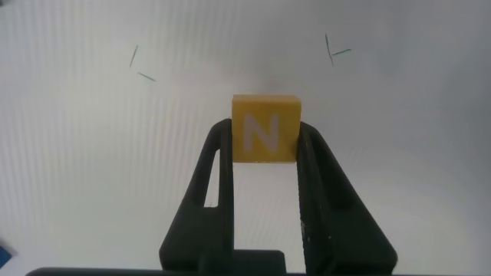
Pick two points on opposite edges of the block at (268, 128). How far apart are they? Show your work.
True span ≈ 2.9 cm
Opposite edges: (232, 128), (298, 128)
Apparent span = 298 − 232 = 66 px
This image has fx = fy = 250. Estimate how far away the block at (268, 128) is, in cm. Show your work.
Depth = focal length × true span / apparent span = 250 × 2.9 / 66 = 11.0 cm
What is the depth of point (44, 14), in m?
0.129
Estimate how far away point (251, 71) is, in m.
0.147
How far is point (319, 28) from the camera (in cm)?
14.0
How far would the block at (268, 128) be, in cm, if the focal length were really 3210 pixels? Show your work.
Depth = focal length × true span / apparent span = 3210 × 2.9 / 66 = 141.0 cm
